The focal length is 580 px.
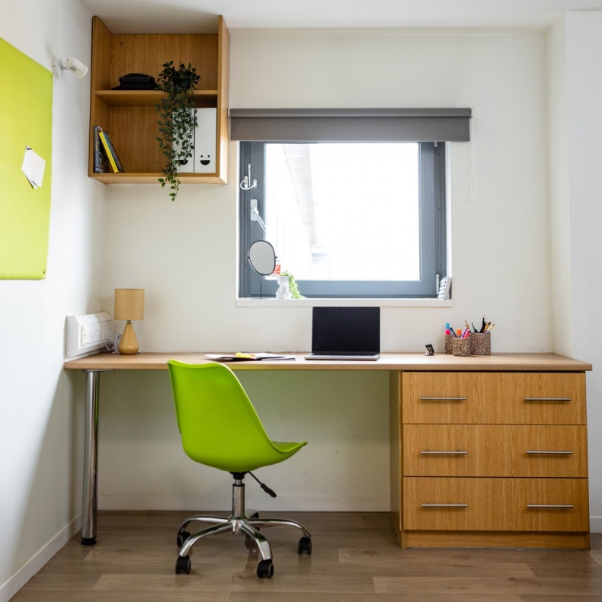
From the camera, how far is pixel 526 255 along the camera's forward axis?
116 inches

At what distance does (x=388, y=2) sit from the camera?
267 cm

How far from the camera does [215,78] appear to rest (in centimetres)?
300

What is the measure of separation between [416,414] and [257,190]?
148 cm

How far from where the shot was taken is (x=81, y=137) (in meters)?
2.70

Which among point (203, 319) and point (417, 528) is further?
point (203, 319)

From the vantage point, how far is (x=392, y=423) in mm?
2809

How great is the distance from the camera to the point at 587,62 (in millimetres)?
2752

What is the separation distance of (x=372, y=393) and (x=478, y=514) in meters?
0.78

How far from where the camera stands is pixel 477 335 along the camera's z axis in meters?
2.80

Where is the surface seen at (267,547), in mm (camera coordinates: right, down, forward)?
(-130, 948, 2228)

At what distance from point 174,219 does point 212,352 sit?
718mm

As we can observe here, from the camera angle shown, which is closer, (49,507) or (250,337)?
(49,507)

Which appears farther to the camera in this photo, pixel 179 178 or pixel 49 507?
pixel 179 178

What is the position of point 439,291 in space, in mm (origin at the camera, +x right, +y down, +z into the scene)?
(732, -51, 3060)

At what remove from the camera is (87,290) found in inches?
110

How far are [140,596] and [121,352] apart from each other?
3.67 ft

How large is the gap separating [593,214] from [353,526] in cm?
185

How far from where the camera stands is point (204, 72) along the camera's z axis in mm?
3004

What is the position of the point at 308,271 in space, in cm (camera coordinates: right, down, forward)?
(4, -16, 322)

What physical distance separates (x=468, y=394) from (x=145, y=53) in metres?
2.34
